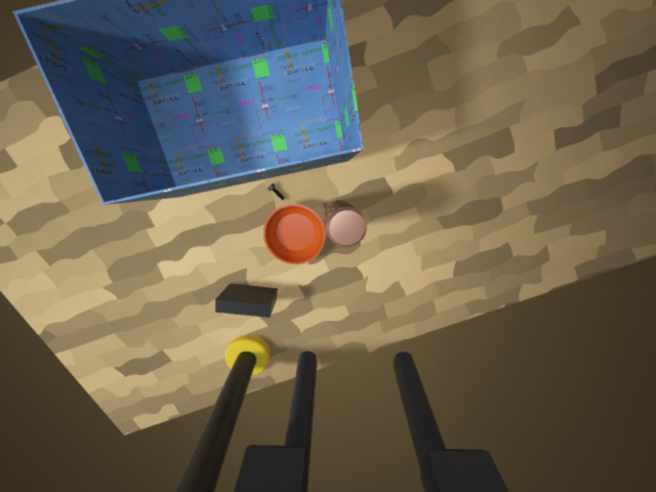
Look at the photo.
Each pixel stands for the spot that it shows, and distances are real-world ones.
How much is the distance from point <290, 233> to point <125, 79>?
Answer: 0.324 meters
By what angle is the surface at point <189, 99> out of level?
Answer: 0°
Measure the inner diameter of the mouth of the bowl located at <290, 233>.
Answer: 0.101 meters
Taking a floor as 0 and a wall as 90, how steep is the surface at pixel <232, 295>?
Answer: 89°
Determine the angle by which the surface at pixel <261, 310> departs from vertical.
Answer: 89°
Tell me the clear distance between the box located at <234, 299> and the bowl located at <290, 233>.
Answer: 0.067 meters
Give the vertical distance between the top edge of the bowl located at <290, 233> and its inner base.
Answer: 0.021 meters
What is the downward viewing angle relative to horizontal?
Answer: 75°
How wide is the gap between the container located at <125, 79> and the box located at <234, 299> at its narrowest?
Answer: 0.176 meters
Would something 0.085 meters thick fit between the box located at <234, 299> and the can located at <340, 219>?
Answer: yes
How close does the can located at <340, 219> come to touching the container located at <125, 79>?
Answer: 0.060 meters
